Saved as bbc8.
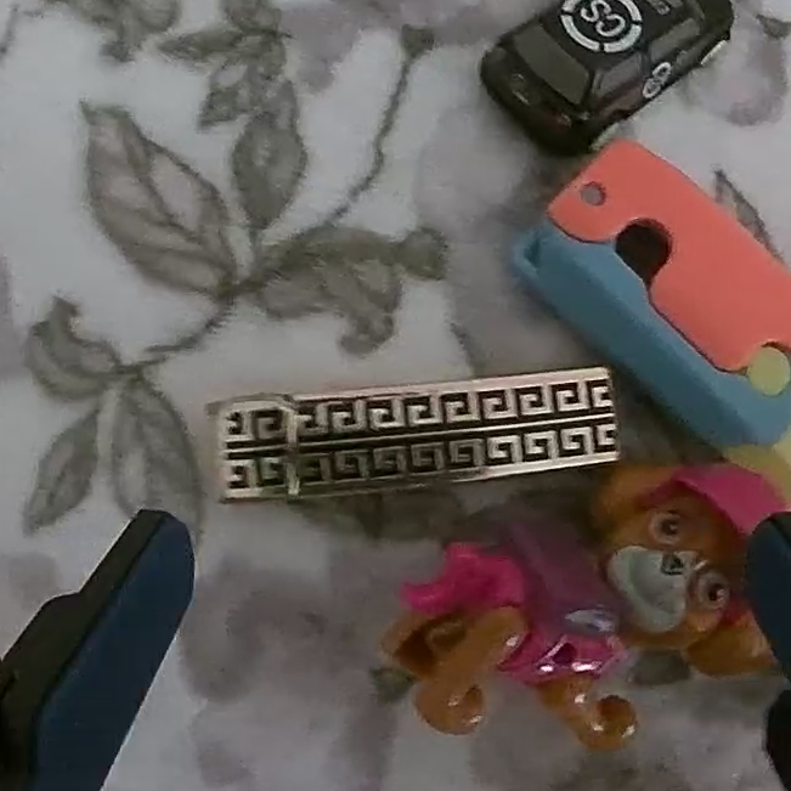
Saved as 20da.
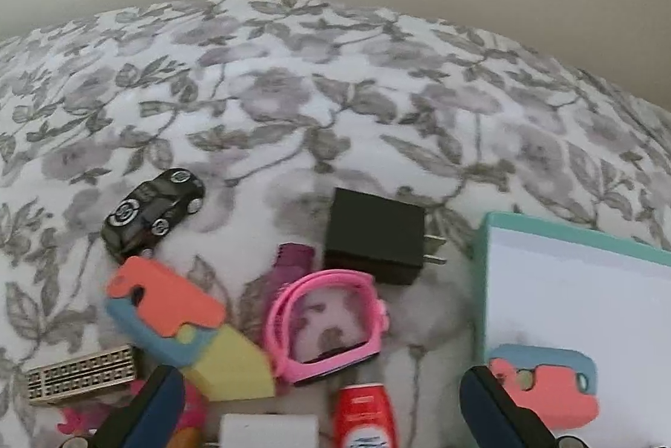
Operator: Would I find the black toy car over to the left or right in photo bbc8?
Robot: right
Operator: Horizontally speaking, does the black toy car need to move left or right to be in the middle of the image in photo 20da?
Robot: right
